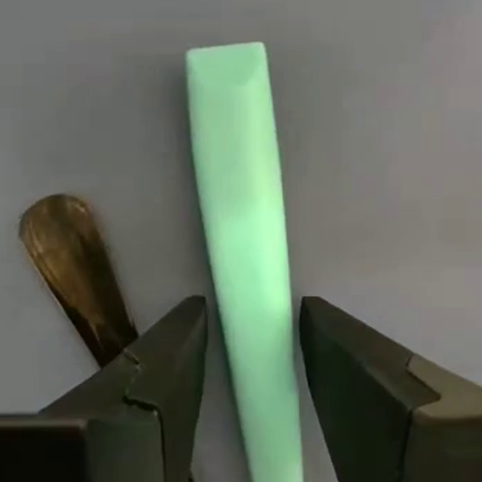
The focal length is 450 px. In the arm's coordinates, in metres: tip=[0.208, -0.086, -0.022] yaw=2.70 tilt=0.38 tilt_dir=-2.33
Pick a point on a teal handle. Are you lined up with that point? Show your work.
Teal handle: pixel (241, 261)
Spot straight below the gripper: (265, 321)
Error right in the image ≈ -0.009 m
Error up in the image ≈ 0.016 m
Image right, in the arm's axes = (cos(yaw), sin(yaw)) = (cos(2.70), sin(2.70)) = (-0.904, 0.427)
Image up, in the arm's axes = (-sin(yaw), cos(yaw)) = (-0.427, -0.904)
Move = error right × image right + error up × image up = -0.009 × (-0.904, 0.427) + 0.016 × (-0.427, -0.904) = (0.001, -0.018) m
Goal = tip + move = (0.208, -0.086) + (0.001, -0.018) = (0.209, -0.104) m
Distance to move = √(0.001² + (-0.018)²) = 0.018 m
Lined up (within 0.02 m)? 0.018 < 0.02, so yes
